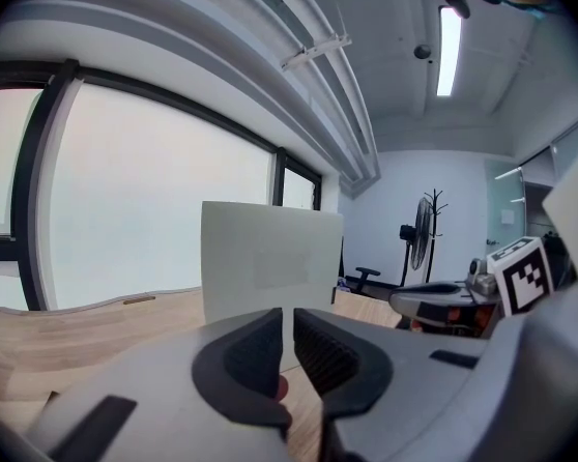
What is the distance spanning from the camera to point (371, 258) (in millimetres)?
2725

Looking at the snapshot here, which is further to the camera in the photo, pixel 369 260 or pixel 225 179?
pixel 369 260

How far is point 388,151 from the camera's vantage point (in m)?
2.56

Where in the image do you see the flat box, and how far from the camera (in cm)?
(269,261), 22.4 cm

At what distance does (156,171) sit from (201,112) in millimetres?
489

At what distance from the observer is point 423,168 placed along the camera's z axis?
87.50 inches

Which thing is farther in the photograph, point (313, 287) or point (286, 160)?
point (286, 160)

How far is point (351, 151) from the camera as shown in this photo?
5.982 ft

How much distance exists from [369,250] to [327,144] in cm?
202.8

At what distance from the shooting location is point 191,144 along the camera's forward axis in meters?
0.84

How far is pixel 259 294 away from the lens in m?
0.22

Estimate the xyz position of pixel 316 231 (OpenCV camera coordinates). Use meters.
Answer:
(0.046, 0.001, 0.257)

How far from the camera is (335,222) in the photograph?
10.93 inches

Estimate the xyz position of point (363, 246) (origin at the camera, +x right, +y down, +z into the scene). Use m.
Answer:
(1.413, 0.287, 2.818)

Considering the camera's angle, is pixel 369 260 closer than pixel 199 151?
No

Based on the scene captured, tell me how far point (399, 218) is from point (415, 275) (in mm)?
1056

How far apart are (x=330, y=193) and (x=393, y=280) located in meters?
1.97

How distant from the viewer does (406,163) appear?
238.9 cm
